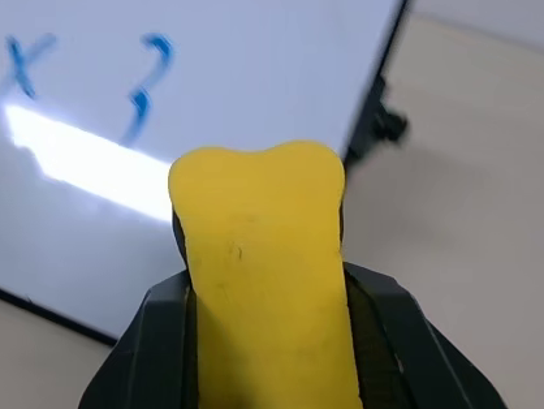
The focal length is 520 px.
Camera distance of the eraser at (x=268, y=332) (m)? A rough figure will do. Return JSON.

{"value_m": 0.08}

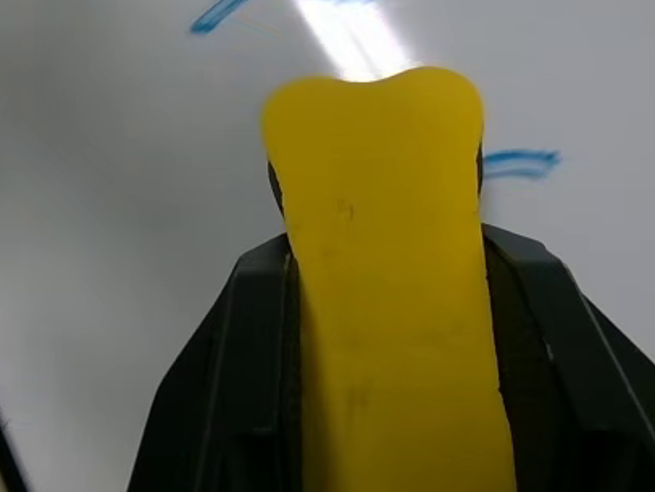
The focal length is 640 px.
Camera distance of the eraser at (x=389, y=296) (m)? A rough figure will do. Return JSON.

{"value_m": 0.08}

